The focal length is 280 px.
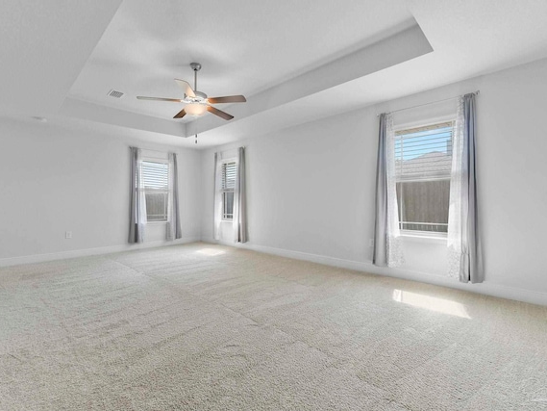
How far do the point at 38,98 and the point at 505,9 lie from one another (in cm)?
530

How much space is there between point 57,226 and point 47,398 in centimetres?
478

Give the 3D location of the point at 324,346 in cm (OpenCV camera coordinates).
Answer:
(38, 108, 217)

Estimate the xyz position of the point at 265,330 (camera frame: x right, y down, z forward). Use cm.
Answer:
(-7, 107, 242)

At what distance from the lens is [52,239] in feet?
17.1

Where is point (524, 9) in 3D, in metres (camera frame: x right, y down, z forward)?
(1.95, -1.53, 2.27)

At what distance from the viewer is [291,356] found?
2028 mm

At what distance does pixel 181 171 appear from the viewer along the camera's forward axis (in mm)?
7244

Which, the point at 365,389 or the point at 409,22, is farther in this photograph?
the point at 409,22

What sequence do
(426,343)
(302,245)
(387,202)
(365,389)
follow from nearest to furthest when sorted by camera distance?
(365,389), (426,343), (387,202), (302,245)

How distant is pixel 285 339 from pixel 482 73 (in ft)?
12.1

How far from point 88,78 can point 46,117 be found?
1458mm

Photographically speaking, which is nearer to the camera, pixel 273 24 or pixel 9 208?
pixel 273 24

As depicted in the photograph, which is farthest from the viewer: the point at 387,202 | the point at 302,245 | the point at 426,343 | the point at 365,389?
the point at 302,245

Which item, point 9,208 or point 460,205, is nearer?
point 460,205

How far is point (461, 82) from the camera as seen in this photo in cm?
358

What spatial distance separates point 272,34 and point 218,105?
224cm

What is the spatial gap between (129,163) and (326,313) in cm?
549

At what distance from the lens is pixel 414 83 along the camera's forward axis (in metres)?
3.60

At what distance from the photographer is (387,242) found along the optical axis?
413cm

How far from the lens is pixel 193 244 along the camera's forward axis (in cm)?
716

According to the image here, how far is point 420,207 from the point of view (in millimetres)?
4058

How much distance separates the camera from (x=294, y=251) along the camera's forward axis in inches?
216
